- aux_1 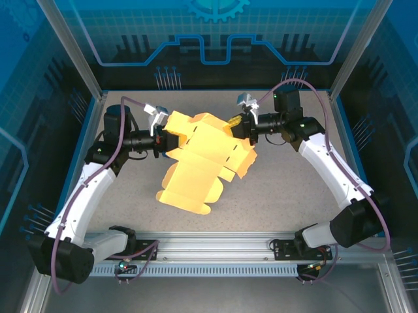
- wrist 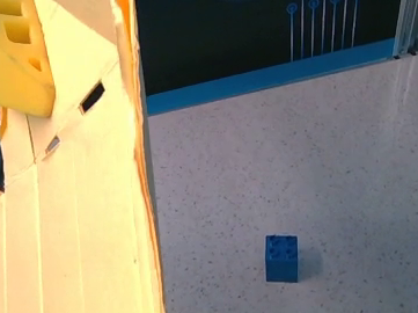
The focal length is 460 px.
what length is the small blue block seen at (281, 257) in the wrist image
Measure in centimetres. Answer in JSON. {"answer_cm": 5.0}
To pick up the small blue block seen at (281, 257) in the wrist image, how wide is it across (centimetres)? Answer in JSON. {"answer_cm": 3.2}
